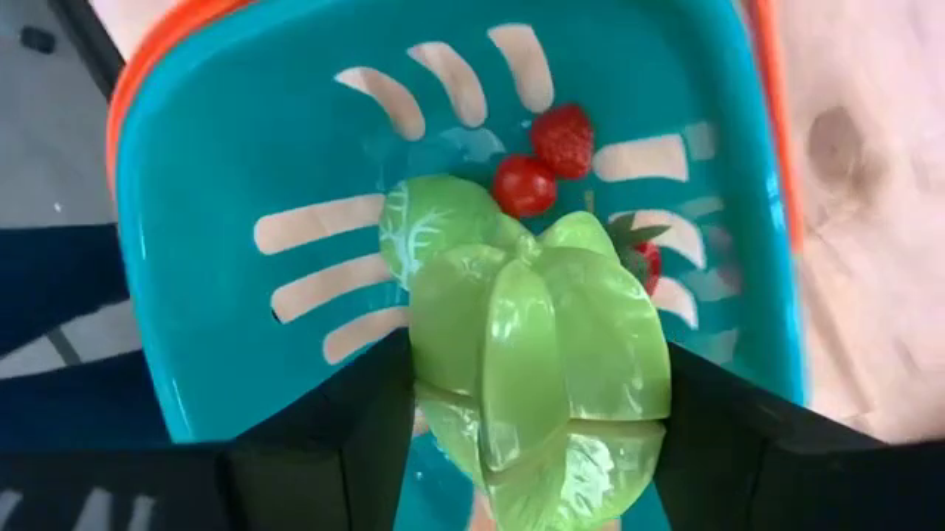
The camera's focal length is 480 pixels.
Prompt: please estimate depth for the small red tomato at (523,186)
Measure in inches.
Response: ~7.1 inches

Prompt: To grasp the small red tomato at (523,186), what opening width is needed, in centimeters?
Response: ~2.3 centimeters

